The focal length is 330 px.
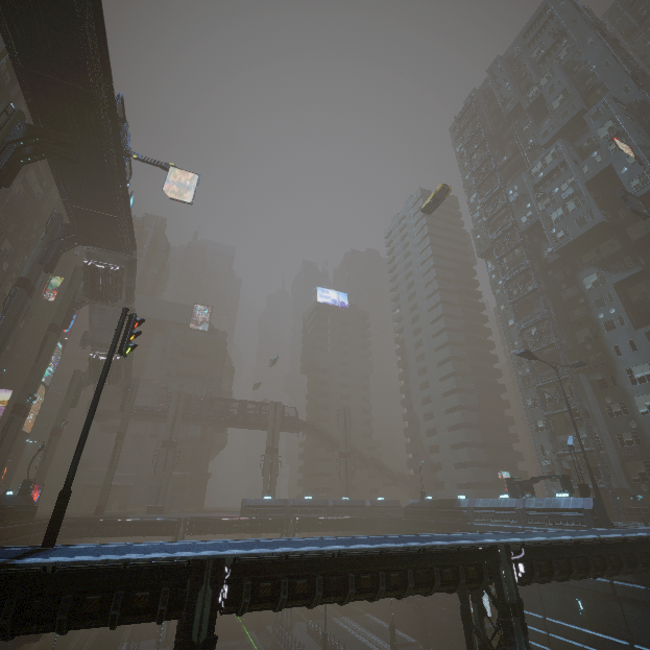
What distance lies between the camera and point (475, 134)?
205ft

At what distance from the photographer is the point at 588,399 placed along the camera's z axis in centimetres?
3715

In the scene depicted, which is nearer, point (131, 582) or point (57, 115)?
point (131, 582)

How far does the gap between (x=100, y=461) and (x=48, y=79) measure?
61.6 metres

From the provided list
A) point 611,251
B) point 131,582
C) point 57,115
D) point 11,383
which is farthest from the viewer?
point 11,383

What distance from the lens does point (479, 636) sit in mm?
15811

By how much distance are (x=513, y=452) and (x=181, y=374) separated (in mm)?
65606

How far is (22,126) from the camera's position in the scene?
24373 mm

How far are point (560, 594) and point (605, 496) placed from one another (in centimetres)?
1590

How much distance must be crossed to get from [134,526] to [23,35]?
44260mm

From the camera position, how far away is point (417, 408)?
6688cm

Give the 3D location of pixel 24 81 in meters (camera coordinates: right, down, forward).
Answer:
(-19.86, -16.06, 22.26)

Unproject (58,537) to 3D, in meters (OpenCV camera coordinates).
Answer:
(-28.72, 23.01, 35.93)

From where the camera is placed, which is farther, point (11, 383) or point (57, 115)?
point (11, 383)

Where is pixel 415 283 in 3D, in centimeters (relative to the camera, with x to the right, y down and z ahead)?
(2066, -943, 7585)

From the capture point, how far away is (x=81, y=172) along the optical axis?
28310 mm

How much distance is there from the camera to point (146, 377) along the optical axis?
71.3 m

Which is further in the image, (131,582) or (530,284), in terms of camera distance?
(530,284)

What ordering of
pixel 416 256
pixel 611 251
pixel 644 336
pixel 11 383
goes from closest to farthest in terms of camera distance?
pixel 644 336, pixel 611 251, pixel 11 383, pixel 416 256

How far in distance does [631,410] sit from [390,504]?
3245cm

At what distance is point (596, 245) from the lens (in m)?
40.8

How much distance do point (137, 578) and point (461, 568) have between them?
12.9 metres

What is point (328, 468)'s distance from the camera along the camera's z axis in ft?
239
